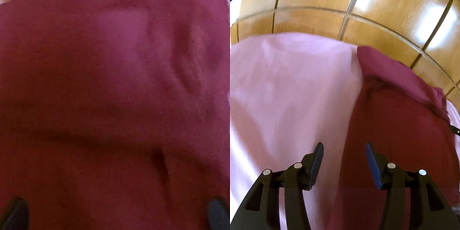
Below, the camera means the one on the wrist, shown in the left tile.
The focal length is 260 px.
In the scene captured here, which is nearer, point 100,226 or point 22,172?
point 100,226

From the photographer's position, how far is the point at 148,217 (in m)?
0.135

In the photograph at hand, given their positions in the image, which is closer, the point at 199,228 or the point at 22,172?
the point at 199,228

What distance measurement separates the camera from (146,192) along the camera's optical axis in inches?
5.69

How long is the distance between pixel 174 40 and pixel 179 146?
0.278 ft

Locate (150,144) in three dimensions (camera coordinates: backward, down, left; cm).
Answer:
(-15.8, 1.8, -2.2)

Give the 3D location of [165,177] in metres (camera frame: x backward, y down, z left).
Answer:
(-0.149, 0.036, -0.030)

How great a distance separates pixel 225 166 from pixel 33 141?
12.9 centimetres

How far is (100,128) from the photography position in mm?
168

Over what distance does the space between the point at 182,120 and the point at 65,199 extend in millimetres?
86

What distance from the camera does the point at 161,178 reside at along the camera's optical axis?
0.149 m

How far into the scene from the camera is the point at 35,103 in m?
0.186

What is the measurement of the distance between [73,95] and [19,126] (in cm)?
4.6

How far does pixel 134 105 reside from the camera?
17.3cm

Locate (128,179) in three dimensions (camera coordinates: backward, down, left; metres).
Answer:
(-0.151, 0.038, -0.008)

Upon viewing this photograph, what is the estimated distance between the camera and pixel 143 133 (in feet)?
0.528

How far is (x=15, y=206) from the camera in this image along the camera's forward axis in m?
0.098

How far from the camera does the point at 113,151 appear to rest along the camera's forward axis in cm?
16.3

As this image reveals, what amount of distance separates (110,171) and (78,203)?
1.09 inches

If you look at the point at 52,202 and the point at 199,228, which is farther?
the point at 52,202

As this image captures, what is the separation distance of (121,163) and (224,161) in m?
0.063
